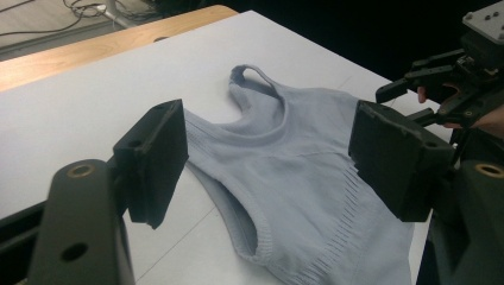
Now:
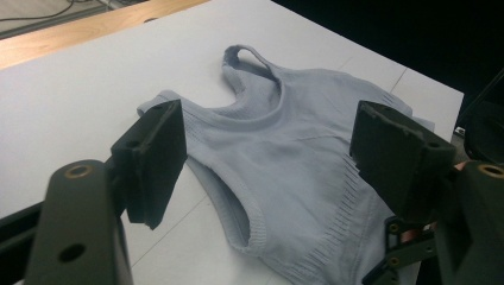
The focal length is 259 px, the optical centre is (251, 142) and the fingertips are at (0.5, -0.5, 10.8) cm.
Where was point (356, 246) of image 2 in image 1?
[356, 257]
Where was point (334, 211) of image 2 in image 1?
[336, 224]
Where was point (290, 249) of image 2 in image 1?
[295, 259]
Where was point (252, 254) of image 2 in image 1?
[259, 263]
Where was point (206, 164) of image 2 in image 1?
[215, 177]
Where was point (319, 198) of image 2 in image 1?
[321, 211]
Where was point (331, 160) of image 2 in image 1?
[332, 175]
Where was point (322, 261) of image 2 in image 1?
[325, 271]
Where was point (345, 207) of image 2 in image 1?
[346, 220]
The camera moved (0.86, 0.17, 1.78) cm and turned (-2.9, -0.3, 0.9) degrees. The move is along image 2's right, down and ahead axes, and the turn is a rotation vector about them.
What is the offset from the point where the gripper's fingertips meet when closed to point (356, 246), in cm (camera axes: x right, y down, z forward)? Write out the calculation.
Same point in image 1: (356, 257)
Lens distortion: small
With the camera's turn undone = (356, 257) rotated by (2.9, 0.3, -0.9) degrees = (357, 240)
Parallax in y = 240 - 246 = -6 px, too small to triangulate
Depth ~ 23.3 cm
Right of the camera ~ 9.5 cm
Down from the camera ~ 9.5 cm
From the fingertips = (right, down, depth) - fingertips = (9.5, 9.5, 23.3) - (0.5, -0.5, 10.8) = (9.0, 10.0, 12.5) cm
Between the fingers? no
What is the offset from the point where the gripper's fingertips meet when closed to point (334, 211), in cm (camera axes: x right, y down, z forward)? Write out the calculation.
Same point in image 1: (336, 224)
Lens distortion: small
With the camera's turn undone = (336, 224) rotated by (2.9, 0.3, -0.9) degrees = (337, 209)
Parallax in x = 337 - 334 = 3 px, too small to triangulate
Depth ~ 25.8 cm
Right of the camera = (x - centre x) * depth / focal length = (334 - 251) * 25.8 / 259 = 8.3 cm
Down from the camera = (y - centre y) * depth / focal length = (211 - 142) * 25.8 / 259 = 6.9 cm
From the fingertips = (right, down, depth) - fingertips = (8.3, 6.9, 25.8) - (0.5, -0.5, 10.8) = (7.8, 7.4, 15.0) cm
Between the fingers? no
